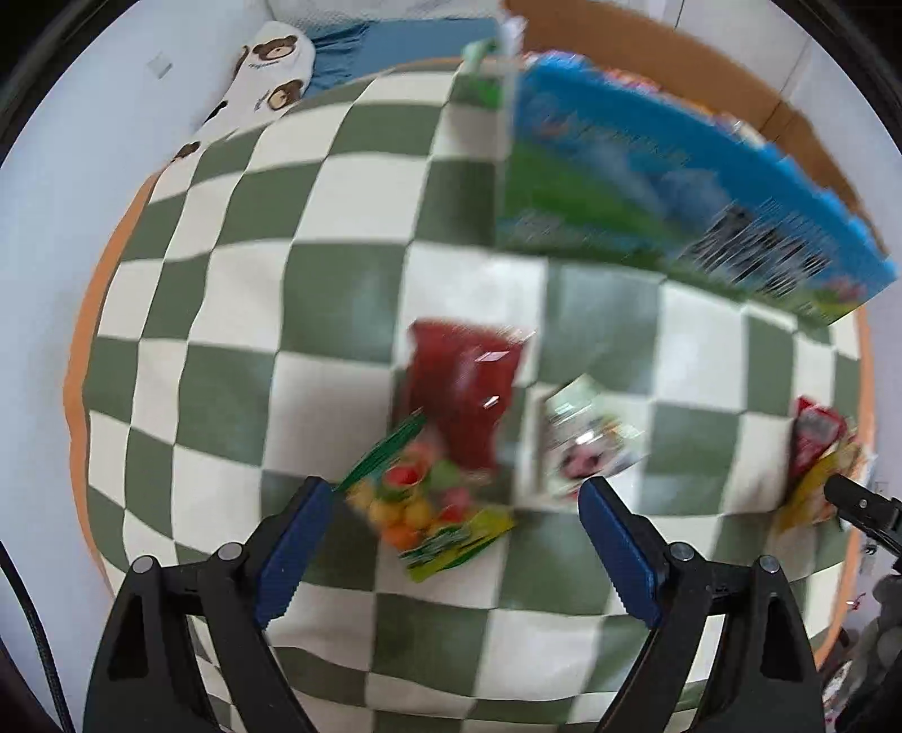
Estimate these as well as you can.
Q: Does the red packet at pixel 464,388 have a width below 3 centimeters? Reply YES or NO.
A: NO.
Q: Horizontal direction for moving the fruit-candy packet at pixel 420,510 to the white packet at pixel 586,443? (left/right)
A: Right.
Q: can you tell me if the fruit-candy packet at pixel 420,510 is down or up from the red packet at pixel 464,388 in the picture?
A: Down.
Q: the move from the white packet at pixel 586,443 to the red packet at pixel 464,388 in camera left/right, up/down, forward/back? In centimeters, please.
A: 6.8 centimeters to the left, 3.0 centimeters up and 0.1 centimeters forward.
